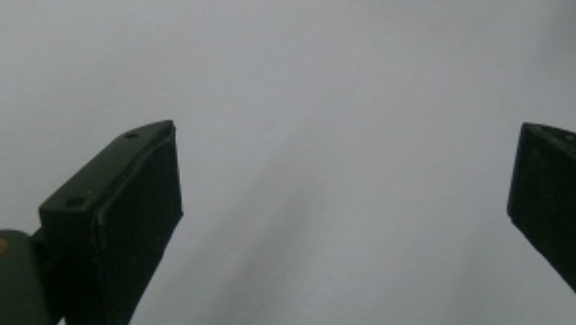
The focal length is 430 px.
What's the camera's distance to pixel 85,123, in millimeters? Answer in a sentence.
The distance from the camera to pixel 85,123 is 180 mm.
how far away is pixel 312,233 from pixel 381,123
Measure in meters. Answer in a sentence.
Measured in 3D, the distance from pixel 381,123 to pixel 312,233 is 0.065 m.
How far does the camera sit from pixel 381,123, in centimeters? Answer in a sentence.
Looking through the camera, pixel 381,123 is about 20.2 cm away.
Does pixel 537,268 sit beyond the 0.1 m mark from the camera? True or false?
true
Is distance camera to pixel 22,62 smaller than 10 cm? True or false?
false
